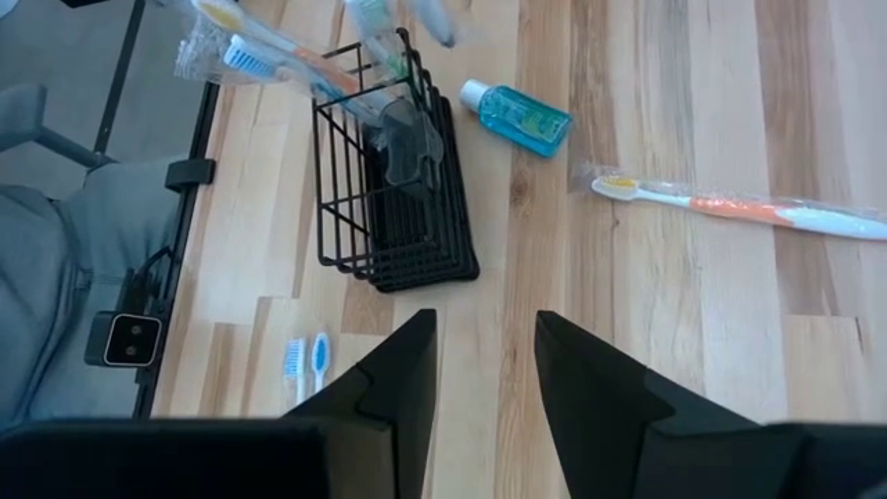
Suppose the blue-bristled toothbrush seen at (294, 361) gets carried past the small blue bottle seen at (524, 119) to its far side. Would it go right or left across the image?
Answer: Right
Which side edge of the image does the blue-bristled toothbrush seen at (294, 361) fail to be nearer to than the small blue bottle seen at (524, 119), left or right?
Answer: Right
